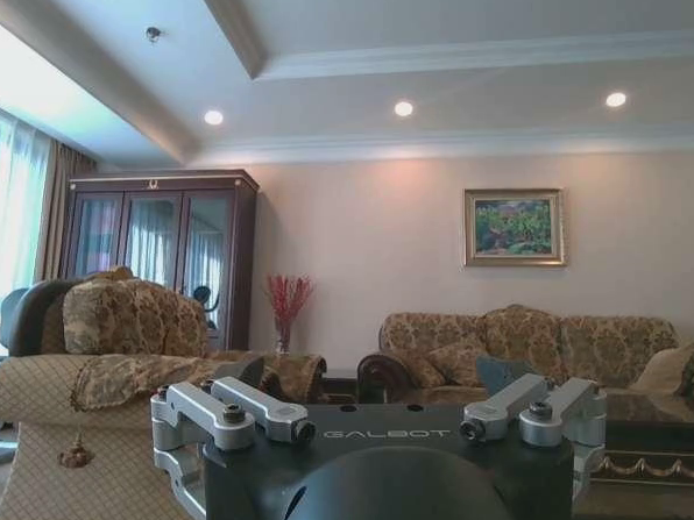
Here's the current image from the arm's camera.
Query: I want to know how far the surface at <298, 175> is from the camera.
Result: Approx. 3956mm.
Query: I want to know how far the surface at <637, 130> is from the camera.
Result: Approx. 3594mm.
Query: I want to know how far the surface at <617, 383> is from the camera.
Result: Approx. 2955mm.
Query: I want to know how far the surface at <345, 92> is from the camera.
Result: Approx. 3212mm.
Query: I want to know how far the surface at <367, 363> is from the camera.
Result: Approx. 2701mm.
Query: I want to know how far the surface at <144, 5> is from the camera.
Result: Approx. 2401mm.
